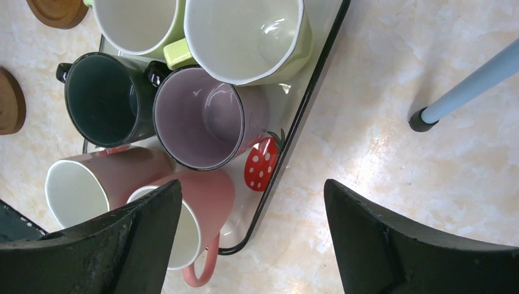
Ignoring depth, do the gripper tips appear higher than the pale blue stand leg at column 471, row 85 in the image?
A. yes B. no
B
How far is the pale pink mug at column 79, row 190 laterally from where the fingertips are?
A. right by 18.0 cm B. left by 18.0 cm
B
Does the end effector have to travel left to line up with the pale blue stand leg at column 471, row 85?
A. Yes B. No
B
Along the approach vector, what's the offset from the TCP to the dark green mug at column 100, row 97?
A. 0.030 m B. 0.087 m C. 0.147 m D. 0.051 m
C
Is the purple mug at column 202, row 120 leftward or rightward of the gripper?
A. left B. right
A
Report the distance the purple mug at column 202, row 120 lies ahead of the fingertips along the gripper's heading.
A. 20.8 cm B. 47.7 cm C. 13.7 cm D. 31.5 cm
C
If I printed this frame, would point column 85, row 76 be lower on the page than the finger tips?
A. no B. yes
A
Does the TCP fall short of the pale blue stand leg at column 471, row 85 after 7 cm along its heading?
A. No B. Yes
A
